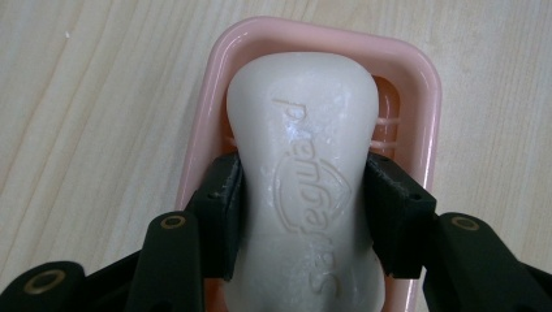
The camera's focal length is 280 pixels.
* **Euclidean distance the pink soap dish at (410, 83) to point (192, 38) (inches):** 3.9
* **Euclidean distance point (340, 255) to point (262, 24) (inches):** 3.2
* **Euclidean distance point (220, 68) to point (327, 47) (inches):** 1.6
* **Euclidean distance point (276, 178) to point (168, 219) (inches):** 1.1
* **range to the pink soap dish at (410, 83) (inches):** 4.1
